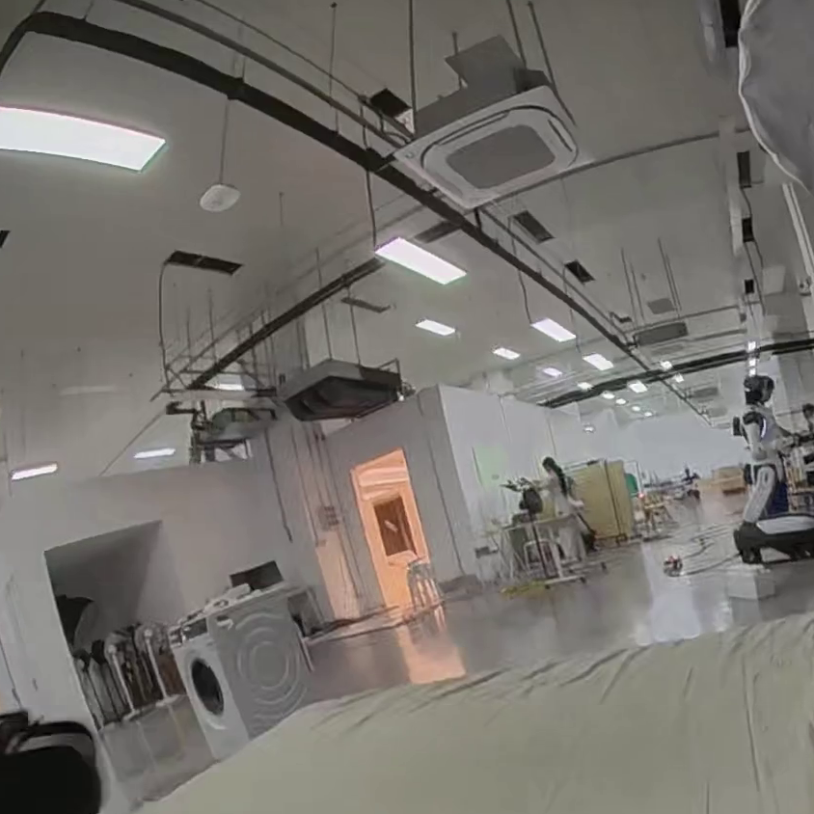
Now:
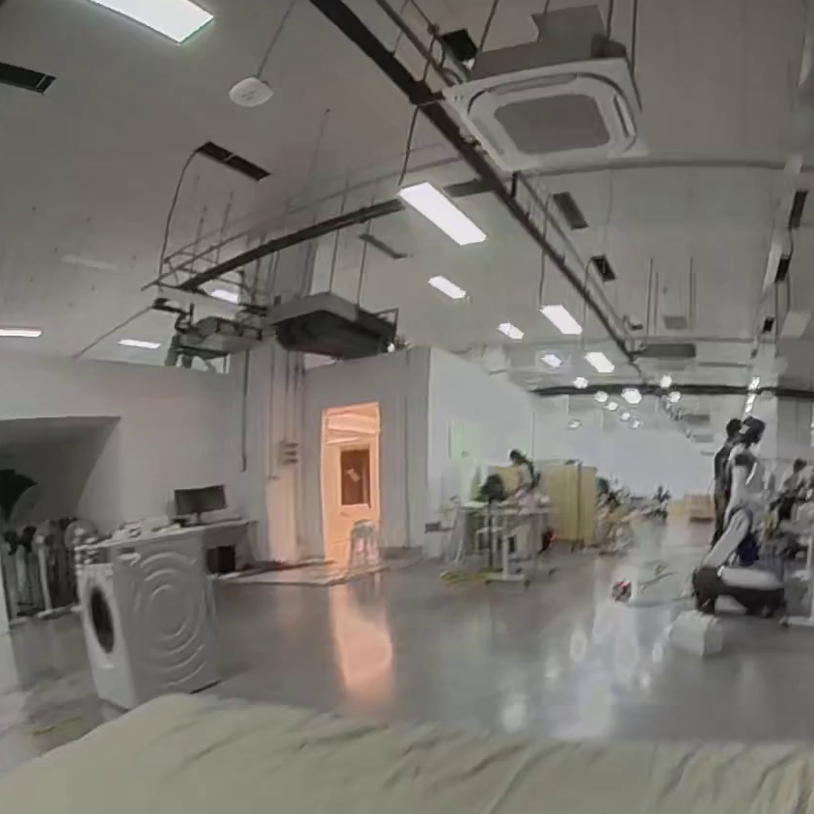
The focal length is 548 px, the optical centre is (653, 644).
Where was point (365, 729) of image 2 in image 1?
[487, 677]
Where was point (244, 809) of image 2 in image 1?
[409, 744]
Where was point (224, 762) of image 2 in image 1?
[377, 728]
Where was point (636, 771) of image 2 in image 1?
[710, 647]
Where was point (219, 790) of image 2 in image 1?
[382, 741]
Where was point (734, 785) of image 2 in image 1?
[786, 637]
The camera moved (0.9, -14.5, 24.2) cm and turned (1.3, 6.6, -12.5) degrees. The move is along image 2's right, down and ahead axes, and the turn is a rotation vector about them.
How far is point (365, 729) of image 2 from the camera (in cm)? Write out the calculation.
Same point in image 1: (487, 677)
Lens distortion: too large to triangulate
Depth ≈ 90.1 cm
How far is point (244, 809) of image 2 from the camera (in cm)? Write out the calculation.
Same point in image 1: (409, 744)
Lens distortion: too large to triangulate
Depth ≈ 61.9 cm
